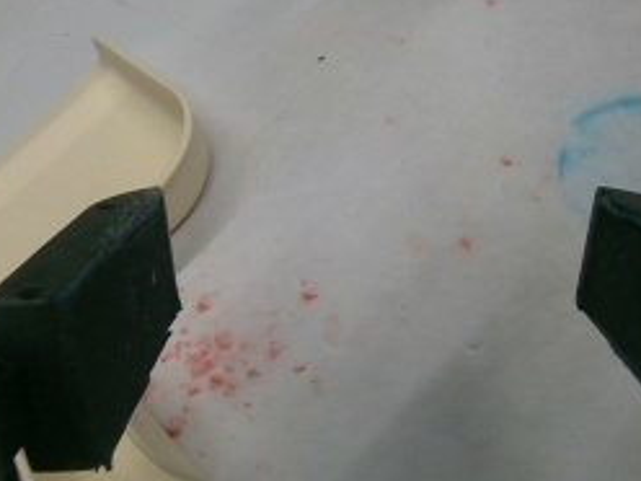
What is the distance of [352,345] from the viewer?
14.7cm

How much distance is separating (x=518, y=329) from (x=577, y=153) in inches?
2.22

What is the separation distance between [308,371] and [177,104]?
10.3 cm

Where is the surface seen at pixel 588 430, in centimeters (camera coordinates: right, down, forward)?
(5.9, 4.2, 11.9)

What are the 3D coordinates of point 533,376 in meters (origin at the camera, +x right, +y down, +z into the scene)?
(0.050, 0.032, 0.129)

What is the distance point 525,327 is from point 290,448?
0.065 metres

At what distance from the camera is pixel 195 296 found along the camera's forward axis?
17.1cm

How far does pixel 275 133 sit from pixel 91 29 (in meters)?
0.131

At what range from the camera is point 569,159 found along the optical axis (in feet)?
0.513

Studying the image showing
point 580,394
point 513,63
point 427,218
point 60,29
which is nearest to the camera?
point 580,394

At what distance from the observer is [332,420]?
0.454ft

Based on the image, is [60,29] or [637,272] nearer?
[637,272]

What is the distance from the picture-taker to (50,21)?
0.285 metres

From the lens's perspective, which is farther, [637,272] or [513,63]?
[513,63]

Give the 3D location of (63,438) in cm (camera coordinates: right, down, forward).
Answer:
(-3.4, 2.6, 7.4)

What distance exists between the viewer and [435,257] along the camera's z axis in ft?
0.502

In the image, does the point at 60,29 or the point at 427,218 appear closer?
the point at 427,218

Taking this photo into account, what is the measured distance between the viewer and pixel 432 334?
14.2 cm

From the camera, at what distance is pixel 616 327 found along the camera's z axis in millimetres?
91

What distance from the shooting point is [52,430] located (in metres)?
0.074

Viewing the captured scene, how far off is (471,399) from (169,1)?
22.3 cm

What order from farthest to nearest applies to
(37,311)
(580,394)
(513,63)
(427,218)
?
(513,63)
(427,218)
(580,394)
(37,311)

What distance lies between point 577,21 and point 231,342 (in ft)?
0.494
